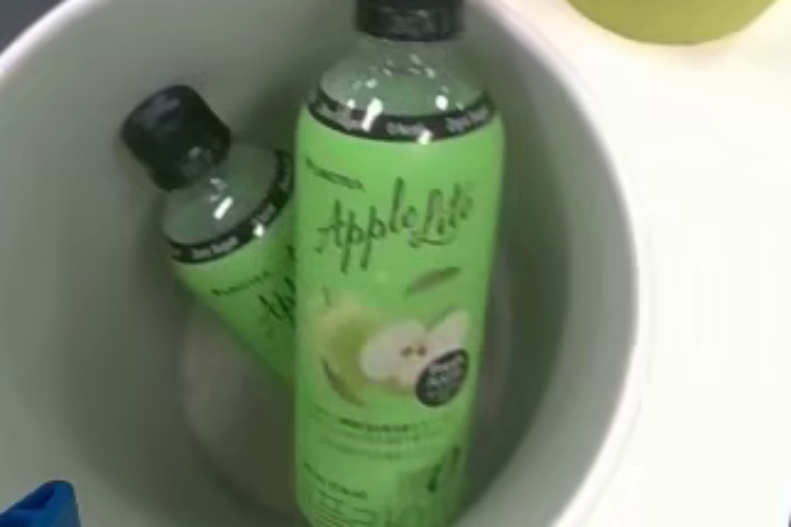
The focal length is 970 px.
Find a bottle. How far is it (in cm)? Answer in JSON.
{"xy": [397, 175], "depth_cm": 26.8}
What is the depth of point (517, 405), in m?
0.401
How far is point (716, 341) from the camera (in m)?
0.496
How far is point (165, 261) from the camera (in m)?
0.416
